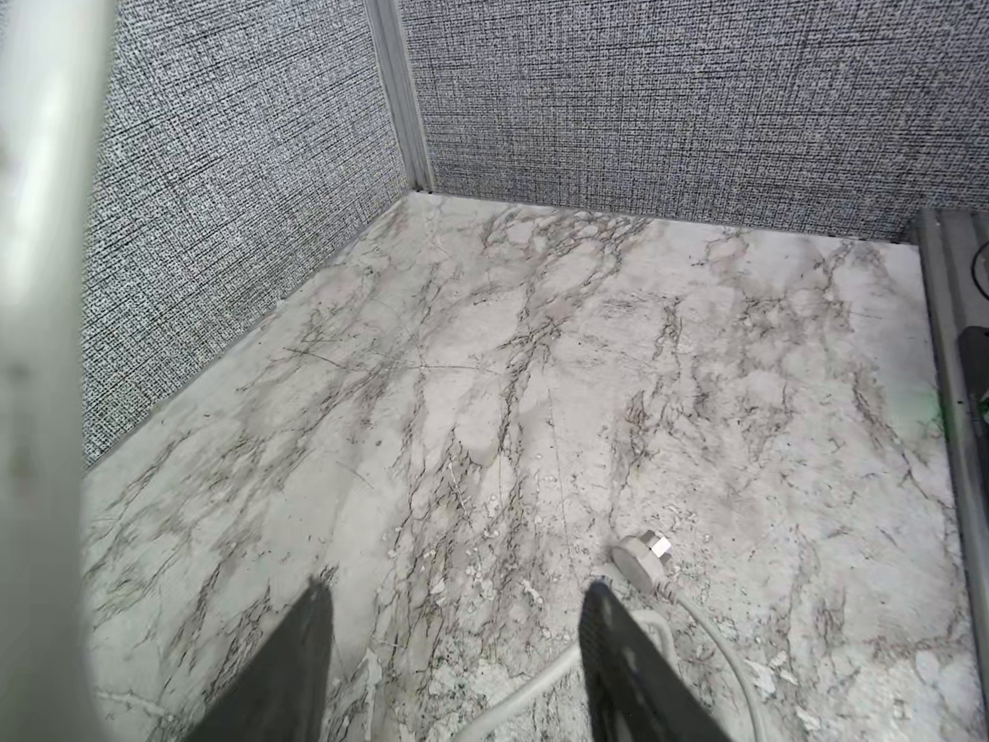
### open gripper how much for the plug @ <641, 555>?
3.7 centimetres

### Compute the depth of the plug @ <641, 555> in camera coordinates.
28.8 centimetres

